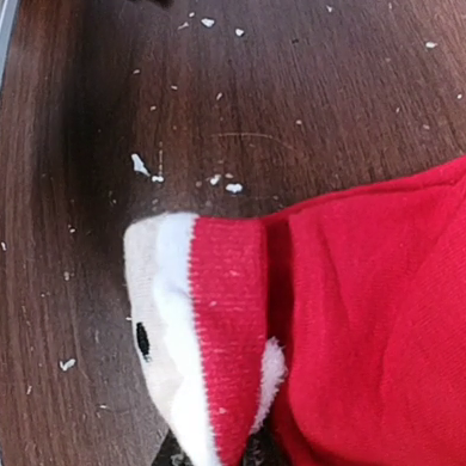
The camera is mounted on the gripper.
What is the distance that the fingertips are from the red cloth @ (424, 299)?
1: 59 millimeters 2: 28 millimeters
1
